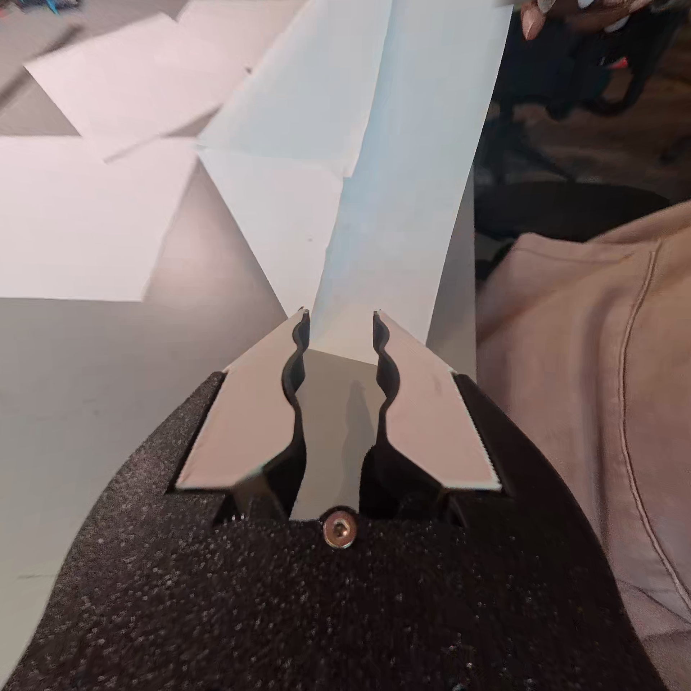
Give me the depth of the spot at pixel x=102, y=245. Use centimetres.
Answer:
26.9 cm or so.
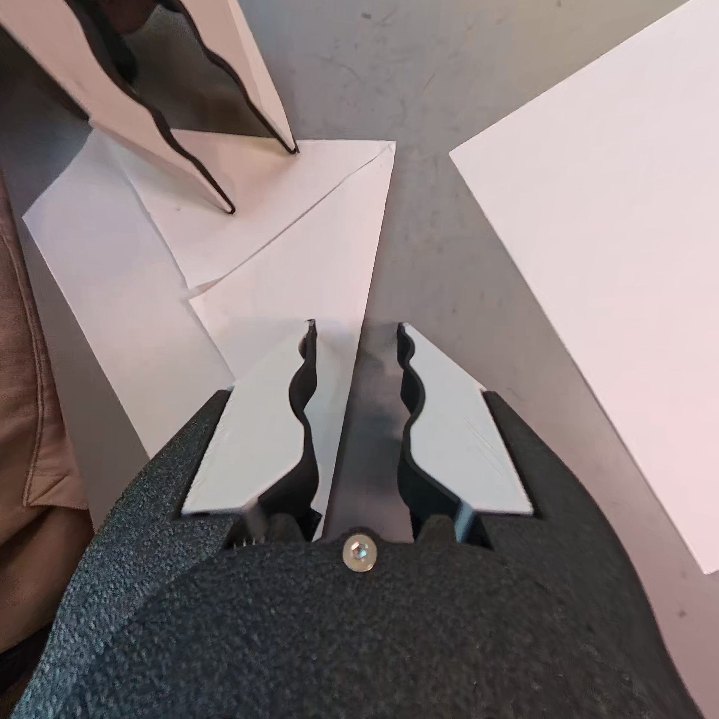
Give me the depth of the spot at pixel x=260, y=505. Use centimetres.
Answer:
6.3 cm or so.
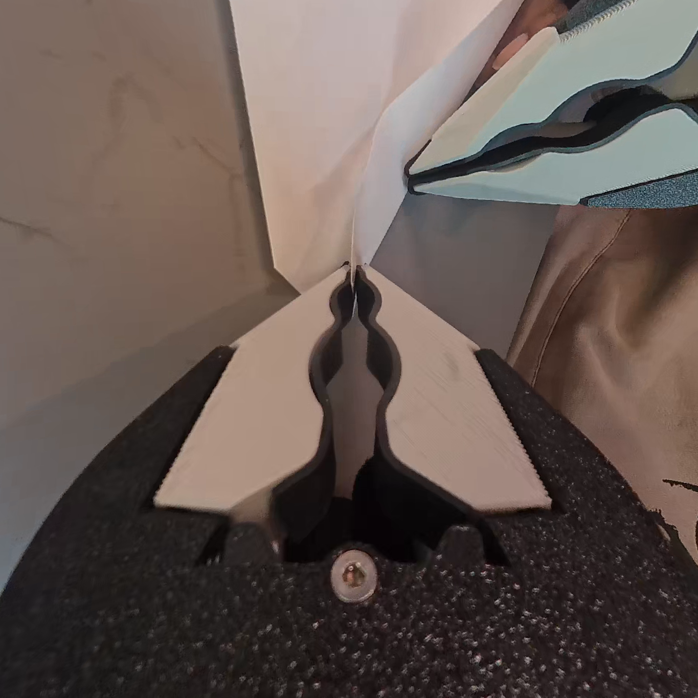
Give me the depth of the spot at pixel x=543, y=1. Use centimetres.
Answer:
14.2 cm or so.
